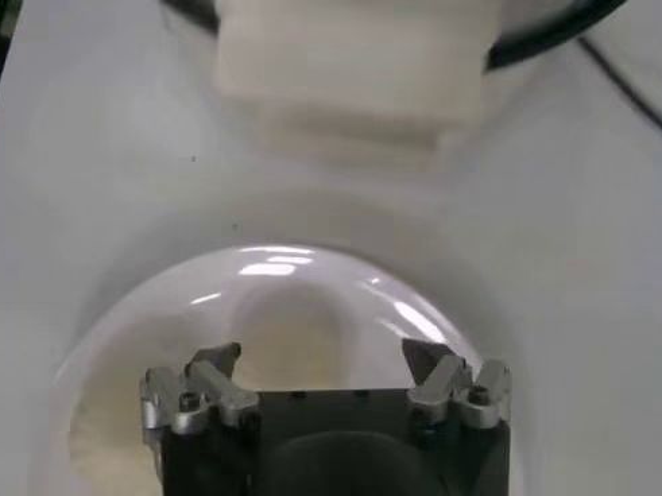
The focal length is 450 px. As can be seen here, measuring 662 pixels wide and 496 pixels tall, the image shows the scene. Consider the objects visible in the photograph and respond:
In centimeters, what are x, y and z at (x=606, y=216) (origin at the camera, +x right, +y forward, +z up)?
(20.6, 34.2, 2.4)

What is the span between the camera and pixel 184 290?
295 mm

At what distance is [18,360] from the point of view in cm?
30.5

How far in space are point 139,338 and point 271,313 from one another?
89 millimetres

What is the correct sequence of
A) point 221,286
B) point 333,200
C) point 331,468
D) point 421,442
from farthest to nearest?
point 333,200 > point 221,286 > point 421,442 > point 331,468

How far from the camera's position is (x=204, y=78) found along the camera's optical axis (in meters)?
0.341

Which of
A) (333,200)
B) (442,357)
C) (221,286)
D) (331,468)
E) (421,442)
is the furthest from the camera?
(333,200)

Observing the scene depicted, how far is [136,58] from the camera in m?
0.339

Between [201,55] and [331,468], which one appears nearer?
[331,468]

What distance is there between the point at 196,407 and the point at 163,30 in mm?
309

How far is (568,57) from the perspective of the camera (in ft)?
1.177

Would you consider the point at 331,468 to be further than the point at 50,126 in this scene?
No

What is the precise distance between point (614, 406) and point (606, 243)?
0.386 ft

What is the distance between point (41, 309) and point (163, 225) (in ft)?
0.346

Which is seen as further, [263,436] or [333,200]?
[333,200]

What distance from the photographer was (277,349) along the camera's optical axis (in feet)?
1.011

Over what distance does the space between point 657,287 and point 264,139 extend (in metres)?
0.311

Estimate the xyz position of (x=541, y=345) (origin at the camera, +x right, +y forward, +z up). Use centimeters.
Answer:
(15.1, 32.7, -7.1)

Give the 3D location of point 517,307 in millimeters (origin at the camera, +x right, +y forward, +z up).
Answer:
(135, 330, -44)

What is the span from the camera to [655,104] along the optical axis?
0.356 meters

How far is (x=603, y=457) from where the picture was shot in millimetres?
319

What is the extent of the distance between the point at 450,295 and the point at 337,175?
0.121 meters

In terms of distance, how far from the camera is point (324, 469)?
0.122m
